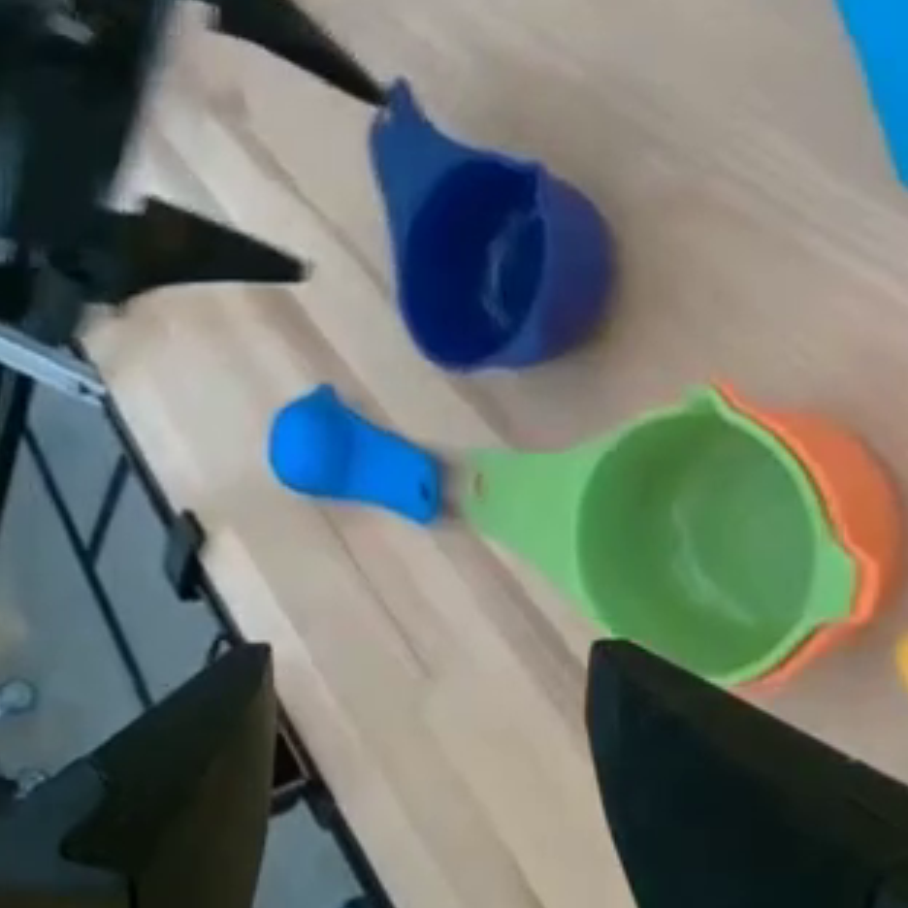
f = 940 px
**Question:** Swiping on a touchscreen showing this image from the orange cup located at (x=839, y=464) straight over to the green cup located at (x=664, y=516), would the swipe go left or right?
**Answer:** left

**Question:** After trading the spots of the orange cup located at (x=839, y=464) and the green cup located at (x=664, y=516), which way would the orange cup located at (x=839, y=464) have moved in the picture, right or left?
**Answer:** left

